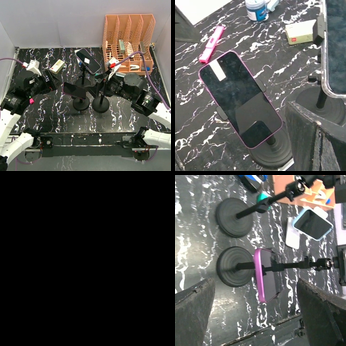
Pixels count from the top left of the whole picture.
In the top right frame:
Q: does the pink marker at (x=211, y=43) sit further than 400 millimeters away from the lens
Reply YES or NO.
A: YES.
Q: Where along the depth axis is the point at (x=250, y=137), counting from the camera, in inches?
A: 12.1 inches.
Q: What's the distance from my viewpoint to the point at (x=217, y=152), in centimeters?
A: 46.6 centimeters.
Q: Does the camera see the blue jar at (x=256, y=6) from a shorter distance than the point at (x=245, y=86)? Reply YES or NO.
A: NO.
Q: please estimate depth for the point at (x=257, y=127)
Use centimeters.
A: 31.2 centimeters.
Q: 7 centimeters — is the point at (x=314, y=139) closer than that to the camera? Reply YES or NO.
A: NO.
